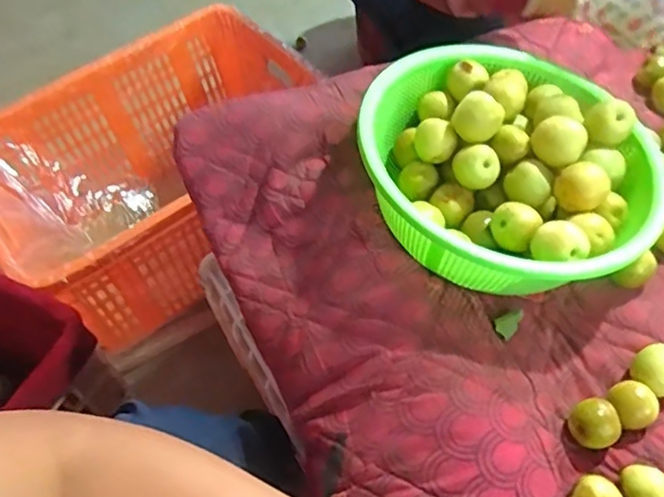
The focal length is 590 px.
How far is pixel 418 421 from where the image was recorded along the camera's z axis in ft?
1.445

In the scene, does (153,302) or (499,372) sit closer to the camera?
(499,372)

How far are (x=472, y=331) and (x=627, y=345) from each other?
139 millimetres

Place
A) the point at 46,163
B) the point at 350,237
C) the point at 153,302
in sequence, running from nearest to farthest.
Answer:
the point at 350,237
the point at 153,302
the point at 46,163

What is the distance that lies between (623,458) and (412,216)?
246 mm

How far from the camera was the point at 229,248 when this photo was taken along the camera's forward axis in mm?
576

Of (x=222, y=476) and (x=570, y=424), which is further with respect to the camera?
(x=570, y=424)

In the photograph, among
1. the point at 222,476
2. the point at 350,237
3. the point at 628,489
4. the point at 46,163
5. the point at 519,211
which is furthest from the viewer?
the point at 46,163

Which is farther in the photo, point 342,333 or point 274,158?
point 274,158

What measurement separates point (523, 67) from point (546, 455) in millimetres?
365

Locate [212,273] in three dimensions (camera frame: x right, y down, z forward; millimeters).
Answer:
(-132, 28, 656)

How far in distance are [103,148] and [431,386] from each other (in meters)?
0.904

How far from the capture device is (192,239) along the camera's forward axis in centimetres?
90.9

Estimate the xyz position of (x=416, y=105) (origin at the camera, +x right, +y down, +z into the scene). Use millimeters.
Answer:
(84, -142, 588)

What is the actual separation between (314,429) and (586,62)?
0.514 metres

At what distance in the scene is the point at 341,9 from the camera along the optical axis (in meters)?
1.806

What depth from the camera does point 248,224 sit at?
0.585 m

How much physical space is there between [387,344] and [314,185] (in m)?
0.178

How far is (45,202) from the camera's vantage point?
1048 mm

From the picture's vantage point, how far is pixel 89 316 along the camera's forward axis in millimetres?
881

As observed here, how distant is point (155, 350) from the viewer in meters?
0.992

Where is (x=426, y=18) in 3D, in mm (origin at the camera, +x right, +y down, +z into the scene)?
(124, -303, 782)

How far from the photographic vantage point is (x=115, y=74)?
105.9 centimetres
